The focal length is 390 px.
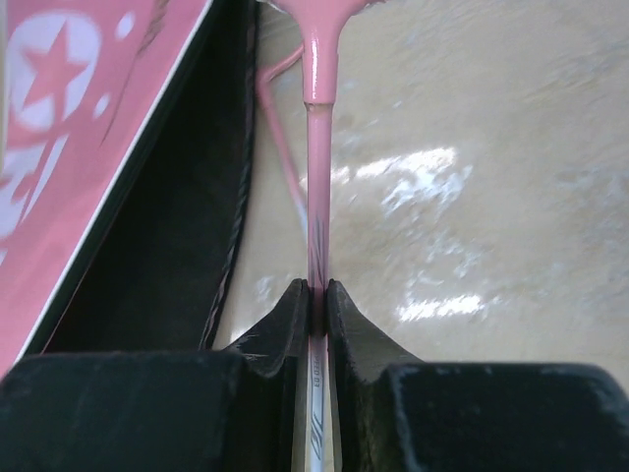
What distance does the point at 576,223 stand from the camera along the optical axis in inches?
12.34

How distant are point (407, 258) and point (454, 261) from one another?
1.55 inches

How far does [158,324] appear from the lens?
347mm

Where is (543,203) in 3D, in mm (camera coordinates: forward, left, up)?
(314, -181, 32)

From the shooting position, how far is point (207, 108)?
318 mm

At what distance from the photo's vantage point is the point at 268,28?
31.6 cm

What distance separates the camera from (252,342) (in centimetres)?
8.5

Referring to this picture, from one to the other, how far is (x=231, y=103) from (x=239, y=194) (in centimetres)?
7.5

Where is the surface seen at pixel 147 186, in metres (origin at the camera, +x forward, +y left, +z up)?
(0.332, 0.150, 0.048)

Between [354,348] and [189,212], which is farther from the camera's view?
[189,212]

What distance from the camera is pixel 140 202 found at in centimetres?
33.4

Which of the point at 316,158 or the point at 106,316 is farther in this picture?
the point at 106,316

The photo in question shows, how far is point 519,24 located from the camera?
302 millimetres

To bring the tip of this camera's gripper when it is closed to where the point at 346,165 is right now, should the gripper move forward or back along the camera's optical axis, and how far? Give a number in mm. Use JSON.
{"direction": "forward", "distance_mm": 176}

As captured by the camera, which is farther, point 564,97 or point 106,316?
point 106,316

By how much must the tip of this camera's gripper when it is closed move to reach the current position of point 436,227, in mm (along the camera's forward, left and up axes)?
(174, -97, 30)

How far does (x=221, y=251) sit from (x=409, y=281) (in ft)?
0.539

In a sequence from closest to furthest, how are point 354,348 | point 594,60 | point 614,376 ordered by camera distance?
1. point 354,348
2. point 594,60
3. point 614,376

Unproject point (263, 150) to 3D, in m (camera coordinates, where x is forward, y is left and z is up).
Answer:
(0.330, 0.050, 0.078)

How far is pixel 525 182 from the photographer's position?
12.35 inches

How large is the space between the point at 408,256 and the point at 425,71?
0.152 metres

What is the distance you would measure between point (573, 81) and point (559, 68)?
1.5cm

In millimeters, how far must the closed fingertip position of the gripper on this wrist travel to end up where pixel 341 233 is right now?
185

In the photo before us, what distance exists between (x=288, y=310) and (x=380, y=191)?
23.3 cm

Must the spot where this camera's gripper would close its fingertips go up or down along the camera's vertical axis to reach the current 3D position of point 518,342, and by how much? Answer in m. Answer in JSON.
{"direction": "down", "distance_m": 0.068}

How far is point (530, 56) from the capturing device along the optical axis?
0.304 meters

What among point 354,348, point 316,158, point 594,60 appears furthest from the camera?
point 594,60
